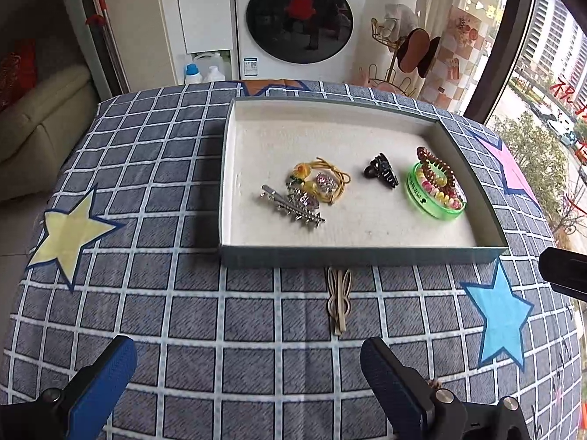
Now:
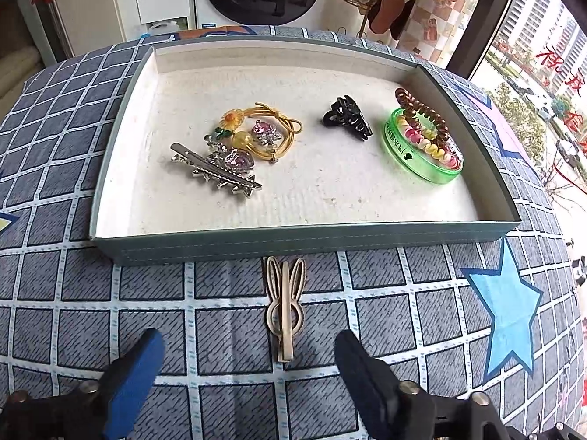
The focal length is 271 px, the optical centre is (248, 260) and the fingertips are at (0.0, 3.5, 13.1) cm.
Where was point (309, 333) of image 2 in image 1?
[354, 317]
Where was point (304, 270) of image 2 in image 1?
[351, 277]
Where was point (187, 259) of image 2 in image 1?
[275, 265]
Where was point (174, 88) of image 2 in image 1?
[251, 137]
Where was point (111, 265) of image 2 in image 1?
[219, 266]
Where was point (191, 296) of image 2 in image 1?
[278, 290]
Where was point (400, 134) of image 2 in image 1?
[418, 183]
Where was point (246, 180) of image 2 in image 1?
[314, 216]
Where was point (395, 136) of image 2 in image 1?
[415, 185]
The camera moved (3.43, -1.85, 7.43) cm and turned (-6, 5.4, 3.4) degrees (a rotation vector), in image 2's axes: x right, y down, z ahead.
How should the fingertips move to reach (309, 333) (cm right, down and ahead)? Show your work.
In image 1: (354, 317)
Lens distortion: small
Corrected for the turn = (354, 317) rotated by (6, -5.4, -3.4) degrees = (326, 281)
Parallax in y = 281 - 333 = -52 px
Pixels from centre = 281 - 260 = 21 px
Depth = (focal length * move down - pixels from centre * move ahead) / parallax = (271 * (-1.85) - 21 * 7.43) / (-52) = (-501.35 - 156.03) / (-52) = -657.38 / (-52) = 12.6 cm
Right of the camera = (x - centre x) * depth / focal length = (309 - 248) * 12.6 / 271 = 2.8 cm
Down from the camera = (y - centre y) * depth / focal length = (333 - 260) * 12.6 / 271 = 3.4 cm
From the fingertips = (right, down, depth) - fingertips = (2.8, 3.4, 12.6) - (0.0, 3.5, 13.1) = (2.8, -0.1, -0.5) cm
Between the fingers? maybe
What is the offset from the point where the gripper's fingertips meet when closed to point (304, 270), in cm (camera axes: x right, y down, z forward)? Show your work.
In image 1: (351, 277)
Lens distortion: small
Corrected for the turn = (351, 277) rotated by (6, -5.4, -3.4) degrees = (323, 243)
Parallax in y = 243 - 270 = -27 px
Pixels from centre = 243 - 260 = -17 px
Depth = (focal length * move down - pixels from centre * move ahead) / parallax = (271 * (-1.85) - (-17) * 7.43) / (-27) = (-501.35 - (-126.31)) / (-27) = -375.04 / (-27) = 13.9 cm
Right of the camera = (x - centre x) * depth / focal length = (304 - 248) * 13.9 / 271 = 2.9 cm
Down from the camera = (y - centre y) * depth / focal length = (270 - 260) * 13.9 / 271 = 0.5 cm
From the fingertips = (right, down, depth) - fingertips = (2.9, 0.5, 13.9) - (0.0, 3.5, 13.1) = (2.9, -3.0, 0.8) cm
Between the fingers? no
